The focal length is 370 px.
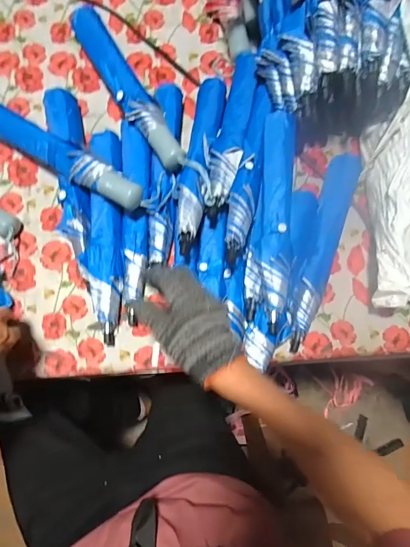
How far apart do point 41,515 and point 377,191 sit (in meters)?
0.730

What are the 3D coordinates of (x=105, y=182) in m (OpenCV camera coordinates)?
(-0.143, -0.125, 0.540)

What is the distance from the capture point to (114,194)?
535mm

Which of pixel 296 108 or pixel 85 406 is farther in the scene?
pixel 85 406

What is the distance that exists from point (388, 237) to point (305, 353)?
0.211 metres

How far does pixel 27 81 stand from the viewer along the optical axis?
68.8 cm

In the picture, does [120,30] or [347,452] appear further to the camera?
[120,30]

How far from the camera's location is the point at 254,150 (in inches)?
23.31

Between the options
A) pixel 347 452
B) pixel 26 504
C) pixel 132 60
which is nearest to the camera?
pixel 347 452

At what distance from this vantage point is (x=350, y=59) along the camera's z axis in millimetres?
561

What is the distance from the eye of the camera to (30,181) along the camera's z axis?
632mm

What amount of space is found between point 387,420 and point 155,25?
1323 millimetres

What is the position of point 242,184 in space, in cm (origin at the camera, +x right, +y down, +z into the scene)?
(5.5, -12.6, 55.8)

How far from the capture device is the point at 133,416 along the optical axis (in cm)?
96.3

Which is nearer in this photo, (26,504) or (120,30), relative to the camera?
(26,504)

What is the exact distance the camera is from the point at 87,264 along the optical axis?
1.813 feet

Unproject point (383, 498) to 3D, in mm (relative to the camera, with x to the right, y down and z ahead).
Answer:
(154, 194, 295)

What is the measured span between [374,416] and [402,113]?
103.6 centimetres

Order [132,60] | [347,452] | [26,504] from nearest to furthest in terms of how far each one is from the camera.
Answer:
[347,452] → [26,504] → [132,60]

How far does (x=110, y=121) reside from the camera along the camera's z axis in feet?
2.217

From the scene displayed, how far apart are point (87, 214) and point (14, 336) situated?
226mm

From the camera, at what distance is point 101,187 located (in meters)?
0.541

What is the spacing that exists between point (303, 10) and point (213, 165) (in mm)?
240
